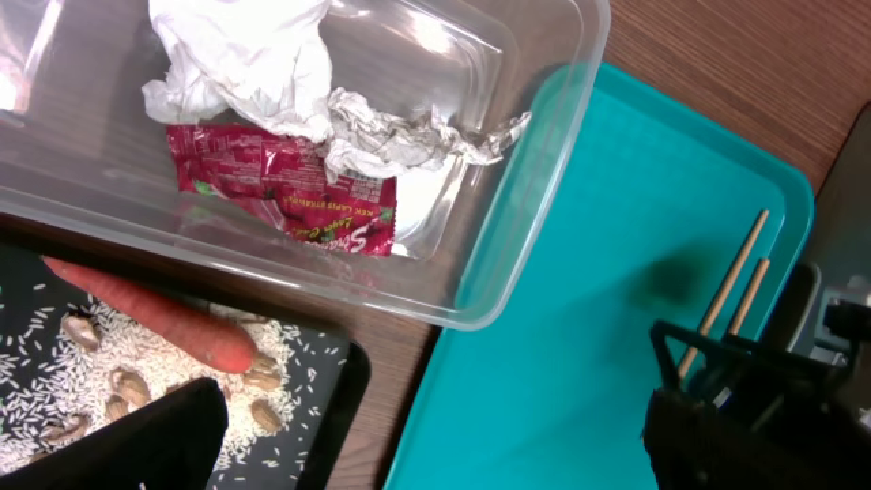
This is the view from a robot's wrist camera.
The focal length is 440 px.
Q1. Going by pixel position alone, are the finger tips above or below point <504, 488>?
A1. above

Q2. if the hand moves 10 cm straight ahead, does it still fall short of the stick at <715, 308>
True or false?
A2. true

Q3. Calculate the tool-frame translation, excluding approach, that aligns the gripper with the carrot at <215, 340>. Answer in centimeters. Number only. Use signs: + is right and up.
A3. -13.5, -9.8

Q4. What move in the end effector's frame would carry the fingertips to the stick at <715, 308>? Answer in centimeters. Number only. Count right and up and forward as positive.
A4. 25.5, -15.6, 26.6

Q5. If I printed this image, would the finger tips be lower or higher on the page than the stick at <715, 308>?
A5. lower

